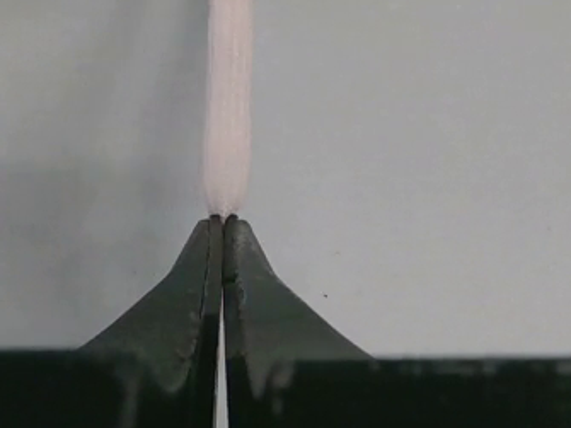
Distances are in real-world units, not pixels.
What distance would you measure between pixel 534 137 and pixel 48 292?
151mm

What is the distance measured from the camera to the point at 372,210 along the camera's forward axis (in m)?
0.200

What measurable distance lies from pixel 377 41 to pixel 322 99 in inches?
0.86

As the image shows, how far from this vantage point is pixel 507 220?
204 millimetres

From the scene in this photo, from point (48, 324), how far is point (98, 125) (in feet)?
0.212

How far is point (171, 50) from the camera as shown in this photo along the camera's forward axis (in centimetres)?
17.9

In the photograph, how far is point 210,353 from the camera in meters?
0.084

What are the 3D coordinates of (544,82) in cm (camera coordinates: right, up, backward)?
(7.3, 3.7, -19.2)

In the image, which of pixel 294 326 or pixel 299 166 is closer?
pixel 294 326

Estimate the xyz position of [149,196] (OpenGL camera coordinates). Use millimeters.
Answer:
(-40, 5, -192)

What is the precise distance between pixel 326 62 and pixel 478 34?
0.140 ft

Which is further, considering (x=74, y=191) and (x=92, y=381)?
(x=74, y=191)

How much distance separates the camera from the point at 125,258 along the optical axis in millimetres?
197

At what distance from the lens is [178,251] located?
0.650 feet

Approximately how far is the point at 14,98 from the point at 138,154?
3.8 cm

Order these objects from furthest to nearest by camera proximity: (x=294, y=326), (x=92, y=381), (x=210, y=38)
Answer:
(x=210, y=38) > (x=294, y=326) > (x=92, y=381)

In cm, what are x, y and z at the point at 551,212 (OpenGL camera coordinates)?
(7.9, 0.1, -20.5)

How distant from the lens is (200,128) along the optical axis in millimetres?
186

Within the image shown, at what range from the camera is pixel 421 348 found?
0.216 meters

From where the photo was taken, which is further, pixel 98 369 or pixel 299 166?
pixel 299 166

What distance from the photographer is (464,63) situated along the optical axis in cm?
18.8

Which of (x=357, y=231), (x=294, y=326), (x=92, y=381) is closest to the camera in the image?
(x=92, y=381)

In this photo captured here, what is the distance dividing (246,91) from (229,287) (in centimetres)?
8.7
